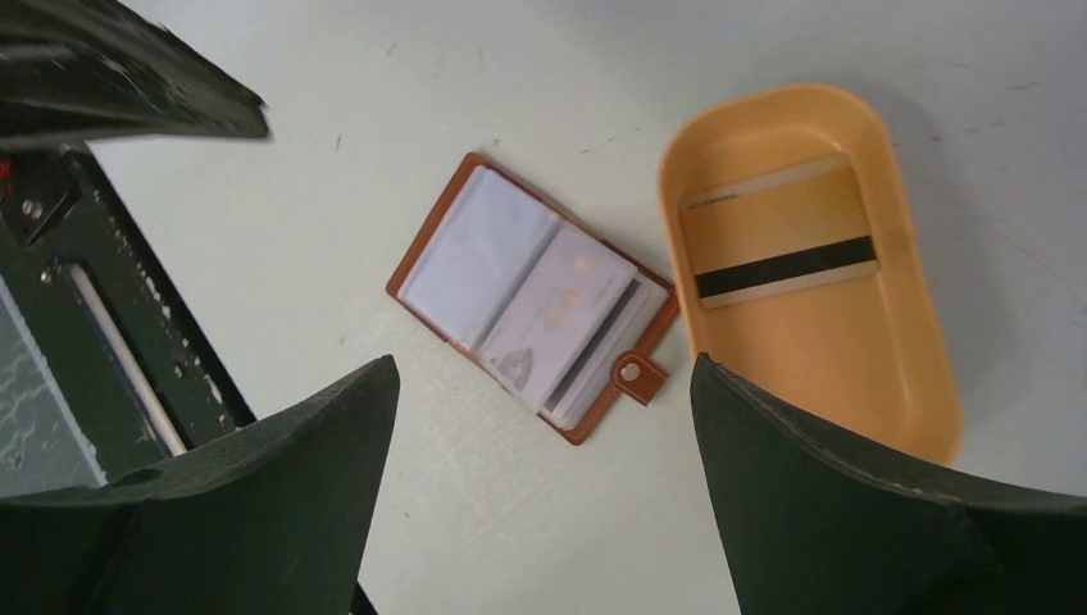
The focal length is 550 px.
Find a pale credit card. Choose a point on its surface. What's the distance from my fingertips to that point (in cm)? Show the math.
Where the fingertips would meet: at (542, 370), depth ≈ 14.9 cm
Pale credit card: at (578, 278), depth ≈ 29.5 cm
Ahead = object depth - fingertip depth = 29.5 - 14.9 = 14.6 cm
Right of the fingertips ≈ 1.8 cm
Down from the fingertips ≈ -3.2 cm
Straight-line distance = sqrt(ahead^2 + right^2 + down^2) = sqrt(14.6^2 + 1.8^2 + (-3.2)^2) = 15.1 cm
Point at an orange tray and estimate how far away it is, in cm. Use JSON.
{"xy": [779, 185], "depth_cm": 28.4}
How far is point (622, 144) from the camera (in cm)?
31.5
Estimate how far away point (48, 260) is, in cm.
44.3
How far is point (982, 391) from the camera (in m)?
0.257
